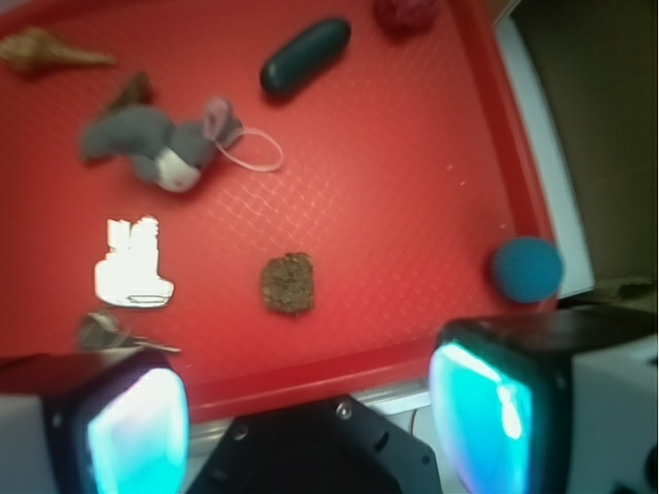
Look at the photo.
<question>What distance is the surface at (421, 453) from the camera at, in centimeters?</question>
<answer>19.6 centimeters.</answer>
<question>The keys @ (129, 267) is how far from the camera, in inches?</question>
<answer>7.9 inches.</answer>
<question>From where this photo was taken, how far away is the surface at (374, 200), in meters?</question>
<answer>0.221 meters.</answer>
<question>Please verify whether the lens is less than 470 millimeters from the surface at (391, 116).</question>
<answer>Yes.</answer>
